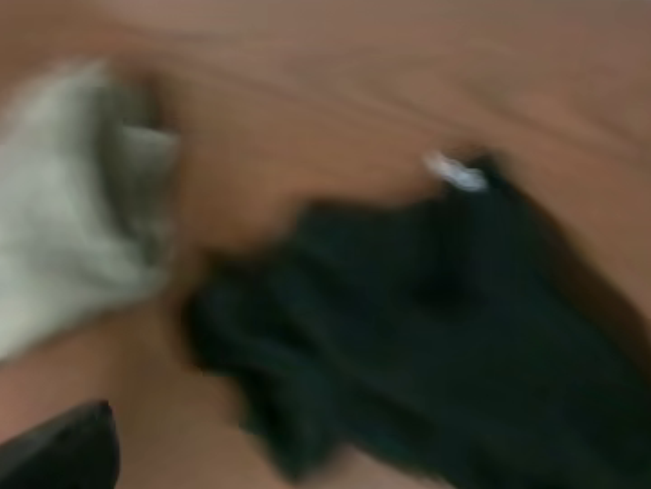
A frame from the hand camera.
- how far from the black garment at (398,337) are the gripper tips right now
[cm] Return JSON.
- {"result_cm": 31}
